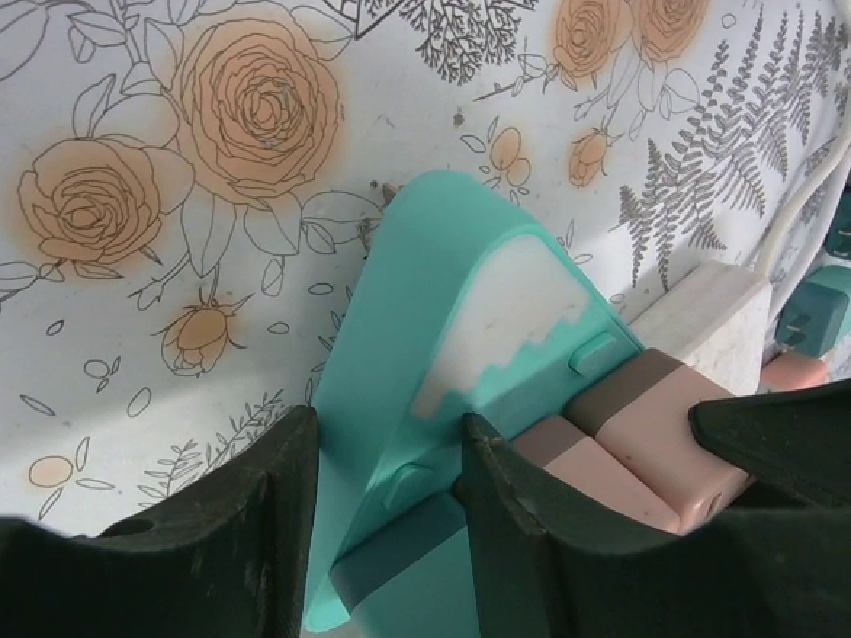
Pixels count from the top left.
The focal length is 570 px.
Question: If this photo is mirrored horizontally, which side of the strip near (713, 316) will the teal plug near (423, 625) be on, left or right?
Answer: Right.

Question: If a plan requires the brown plug near (648, 385) to be left of the gripper in the camera view, is that requirement met?
Answer: No.

Question: From the camera's view, if the gripper moved a little rightward, would the space between it and the strip near (713, 316) get smaller or larger?
Answer: Smaller.

Question: To keep a tool well away from the brown plug near (648, 385), on which side of the teal plug near (423, 625) should it wait, left or right in the image?
Answer: Left.

Question: With a gradient filter shading the lower part of the frame, which of the teal plug near (423, 625) or the strip near (713, 316) receives heavier shading?
Answer: The teal plug.

Question: If the teal plug near (423, 625) and the strip near (713, 316) were towed in a line straight toward the camera, would the strip near (713, 316) be in front?
Answer: No.

